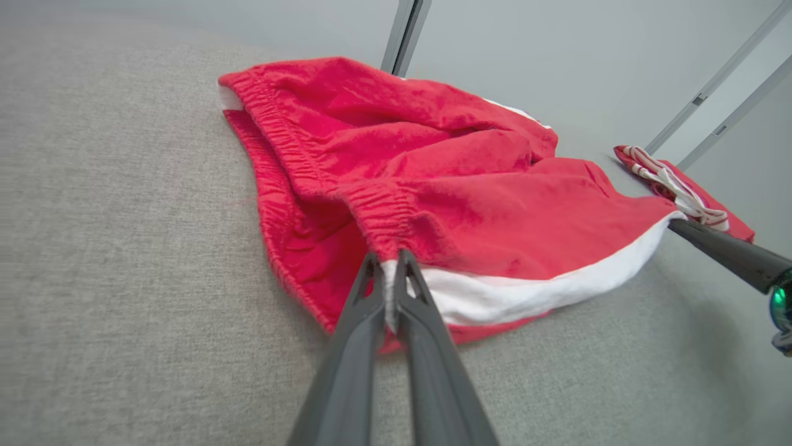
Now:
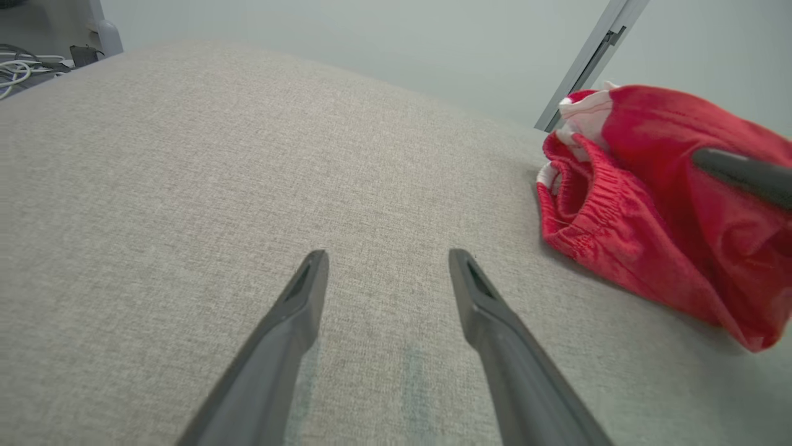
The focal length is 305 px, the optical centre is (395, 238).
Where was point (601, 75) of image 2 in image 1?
[430, 13]
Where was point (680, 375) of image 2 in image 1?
hidden
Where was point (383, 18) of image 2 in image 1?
out of view
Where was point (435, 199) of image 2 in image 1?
[175, 143]
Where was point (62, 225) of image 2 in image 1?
out of view
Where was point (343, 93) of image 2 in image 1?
[76, 35]
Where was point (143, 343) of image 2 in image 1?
out of view
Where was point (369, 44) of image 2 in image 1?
out of view
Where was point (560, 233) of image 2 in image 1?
moved
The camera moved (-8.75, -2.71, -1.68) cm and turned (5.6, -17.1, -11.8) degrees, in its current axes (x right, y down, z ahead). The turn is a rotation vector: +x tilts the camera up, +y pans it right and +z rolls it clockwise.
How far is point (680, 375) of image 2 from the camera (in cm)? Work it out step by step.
In image 1: hidden, so can't triangulate
Estimated depth ≈ 17.1 cm
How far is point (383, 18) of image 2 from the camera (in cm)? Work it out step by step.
In image 1: out of view, so can't triangulate
Estimated depth ≈ 57.1 cm
